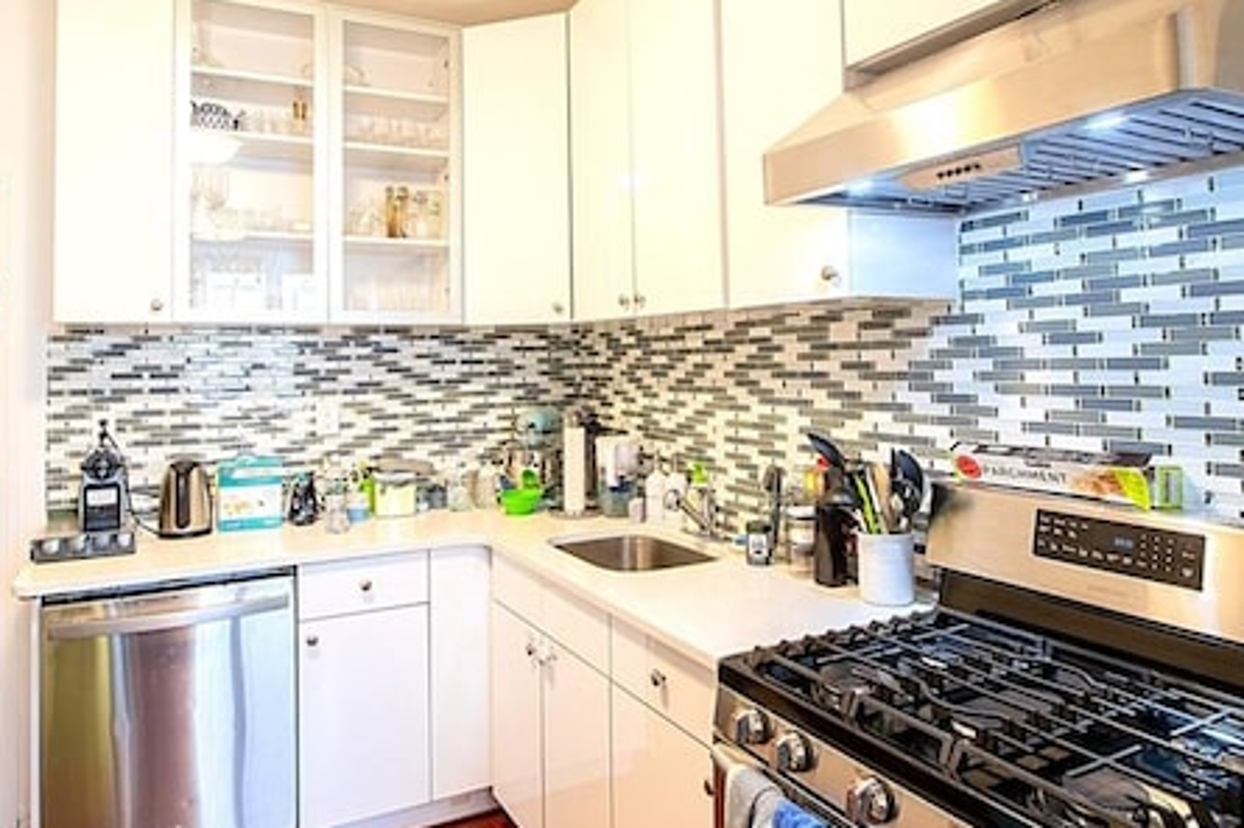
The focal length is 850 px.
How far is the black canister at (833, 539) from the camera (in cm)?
185.8
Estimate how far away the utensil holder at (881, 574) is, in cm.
172.4
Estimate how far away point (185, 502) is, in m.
2.508
